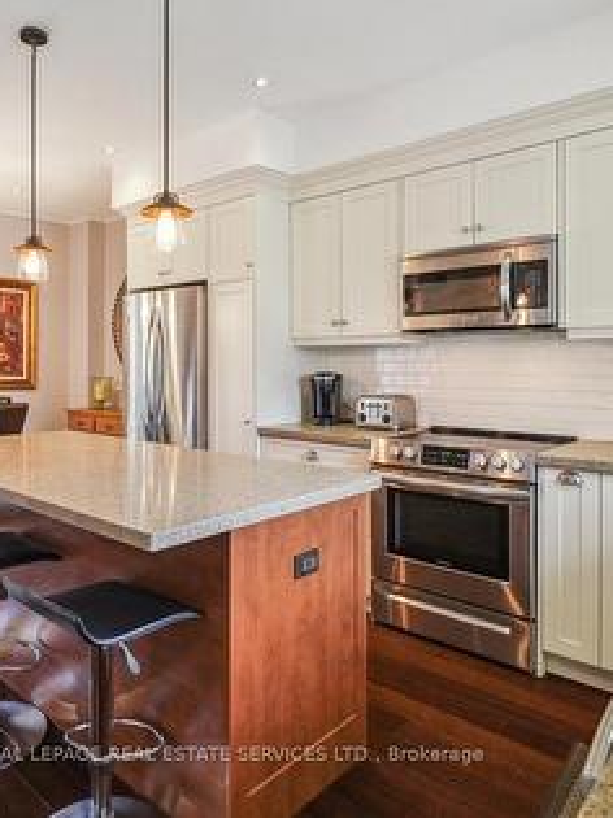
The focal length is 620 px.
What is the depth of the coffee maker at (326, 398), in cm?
388.1
